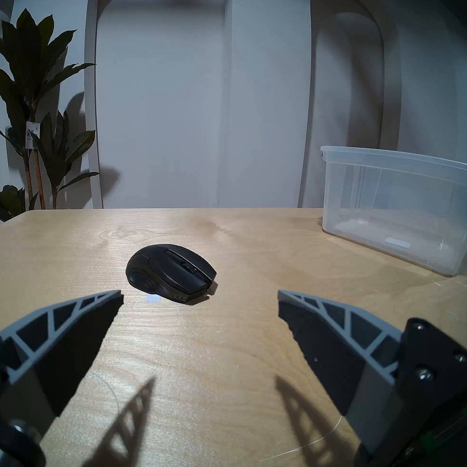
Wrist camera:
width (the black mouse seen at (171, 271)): 6 cm
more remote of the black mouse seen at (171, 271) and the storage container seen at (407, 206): the storage container
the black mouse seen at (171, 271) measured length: 10 cm
